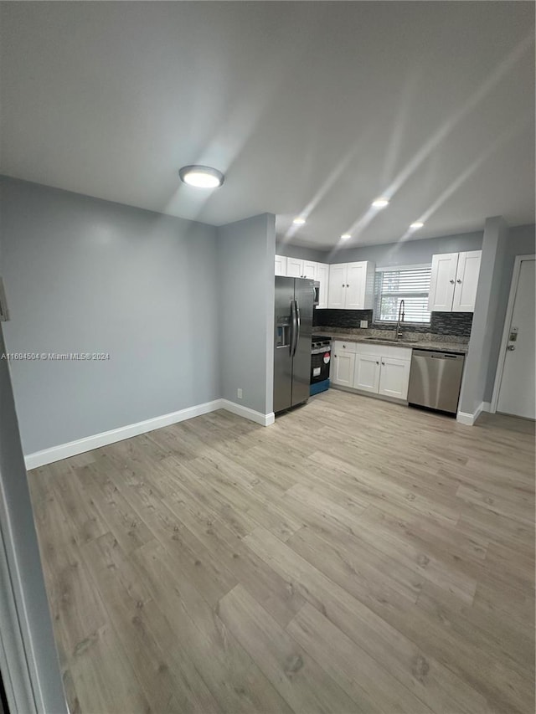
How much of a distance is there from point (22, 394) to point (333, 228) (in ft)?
12.6

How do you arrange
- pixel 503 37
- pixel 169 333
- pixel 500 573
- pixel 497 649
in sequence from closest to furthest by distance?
1. pixel 503 37
2. pixel 497 649
3. pixel 500 573
4. pixel 169 333

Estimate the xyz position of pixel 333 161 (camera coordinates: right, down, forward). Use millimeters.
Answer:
(447, -1332, 1910)

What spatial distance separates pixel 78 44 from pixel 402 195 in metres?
2.40

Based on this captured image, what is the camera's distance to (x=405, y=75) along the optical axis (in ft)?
3.87

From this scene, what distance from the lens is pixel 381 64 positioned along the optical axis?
114cm

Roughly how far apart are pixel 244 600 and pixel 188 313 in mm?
2843

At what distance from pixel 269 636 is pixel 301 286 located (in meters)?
3.28

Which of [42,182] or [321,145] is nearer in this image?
[321,145]

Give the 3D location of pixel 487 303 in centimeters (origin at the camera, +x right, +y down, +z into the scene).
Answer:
(255, -62, 325)

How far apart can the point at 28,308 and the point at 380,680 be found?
10.7 feet

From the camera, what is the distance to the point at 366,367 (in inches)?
177

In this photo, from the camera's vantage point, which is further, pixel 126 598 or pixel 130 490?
pixel 130 490

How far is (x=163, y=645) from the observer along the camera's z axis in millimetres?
1259

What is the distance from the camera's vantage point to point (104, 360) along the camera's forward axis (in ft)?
9.32

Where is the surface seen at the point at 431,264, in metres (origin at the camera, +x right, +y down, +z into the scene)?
(2.41, -1.36, 4.13)

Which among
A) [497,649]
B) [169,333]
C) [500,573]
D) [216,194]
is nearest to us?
[497,649]

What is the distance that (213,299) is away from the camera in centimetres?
372

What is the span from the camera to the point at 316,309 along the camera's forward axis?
18.1ft

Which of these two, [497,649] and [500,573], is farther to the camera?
[500,573]

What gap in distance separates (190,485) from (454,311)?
3953mm

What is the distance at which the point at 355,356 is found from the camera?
4.60 m

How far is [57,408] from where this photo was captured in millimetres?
2600
